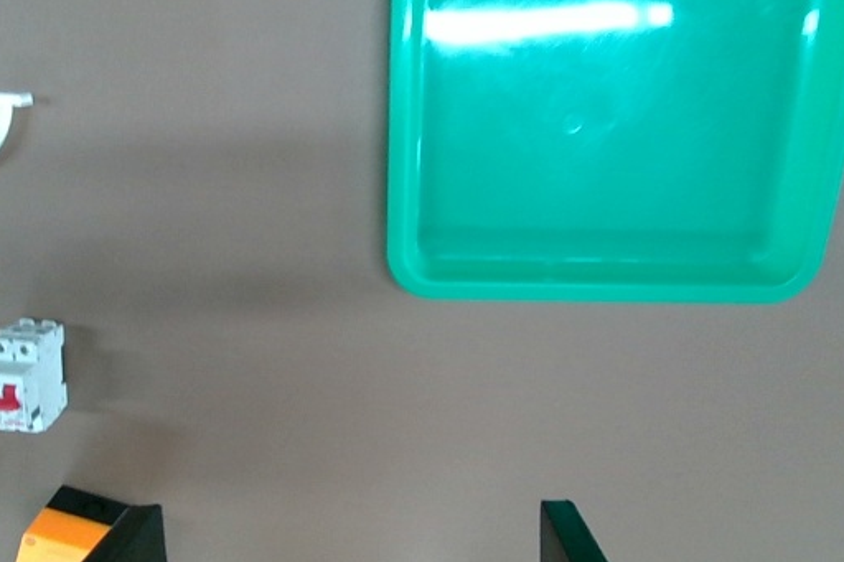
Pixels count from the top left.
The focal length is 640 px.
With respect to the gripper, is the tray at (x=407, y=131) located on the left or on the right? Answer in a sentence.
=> To bring the tool in line with the tray at (x=407, y=131), nudge it right.
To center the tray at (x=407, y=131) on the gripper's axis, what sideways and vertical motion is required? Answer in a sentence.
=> Aligning the claw with the tray at (x=407, y=131) in the gripper frame takes 2.3 cm to the right and 13.1 cm up.
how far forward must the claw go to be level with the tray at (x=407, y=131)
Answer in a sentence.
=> The tray at (x=407, y=131) lies ahead of the gripper tips, along the gripper axis, by 30.3 cm.
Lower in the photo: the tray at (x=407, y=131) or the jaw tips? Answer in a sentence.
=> The jaw tips are lower in the photo.
